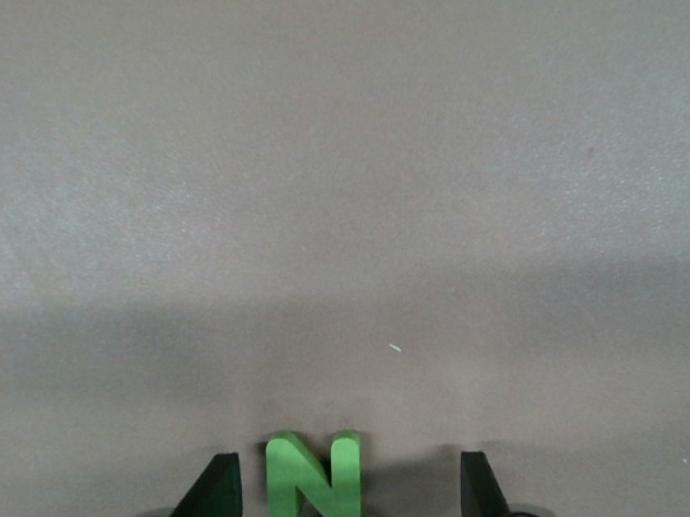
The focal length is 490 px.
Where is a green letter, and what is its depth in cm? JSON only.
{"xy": [295, 474], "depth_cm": 15.8}
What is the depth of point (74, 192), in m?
0.159
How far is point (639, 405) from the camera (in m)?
0.159
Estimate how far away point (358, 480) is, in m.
0.157
